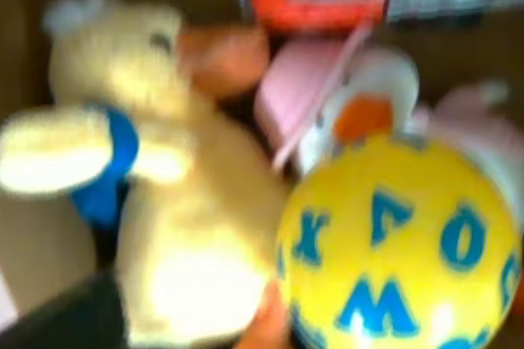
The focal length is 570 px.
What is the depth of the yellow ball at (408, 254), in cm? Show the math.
Actual size ~ 6.0 cm
Edge pixels: (292, 313), (506, 206)
Size in the image = sqrt((506 - 292)**2 + (313 - 206)**2) = 239 px
Depth = focal length * actual size / size in the image = 570 * 6.0 / 239 = 14.3 cm
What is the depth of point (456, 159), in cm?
14.8
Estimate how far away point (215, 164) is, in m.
0.177
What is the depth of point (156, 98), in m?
0.175
